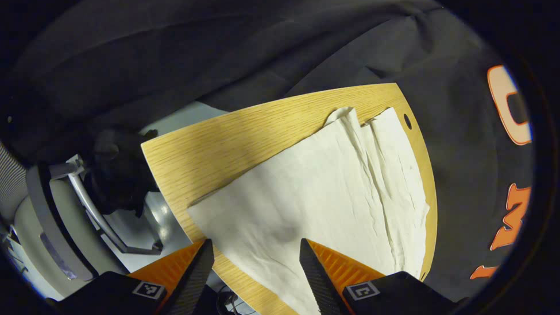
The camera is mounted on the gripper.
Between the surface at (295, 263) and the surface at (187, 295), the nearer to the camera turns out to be the surface at (187, 295).
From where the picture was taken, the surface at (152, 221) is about 24 in away.
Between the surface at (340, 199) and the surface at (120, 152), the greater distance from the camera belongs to the surface at (120, 152).
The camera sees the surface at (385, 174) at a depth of 11 in.
